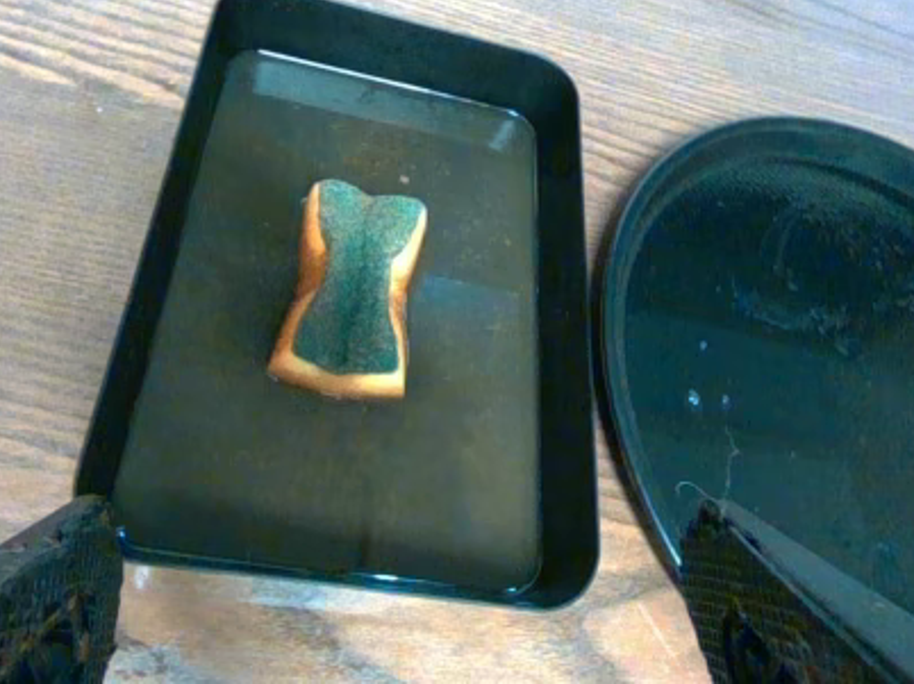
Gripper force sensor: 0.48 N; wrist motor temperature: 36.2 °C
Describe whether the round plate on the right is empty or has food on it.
empty of food
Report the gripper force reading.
0.48 N
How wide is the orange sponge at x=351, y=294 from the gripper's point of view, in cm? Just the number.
4.7
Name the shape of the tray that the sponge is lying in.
rectangular with rounded corners
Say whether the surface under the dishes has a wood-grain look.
Yes, the surface has a wood-grain look.
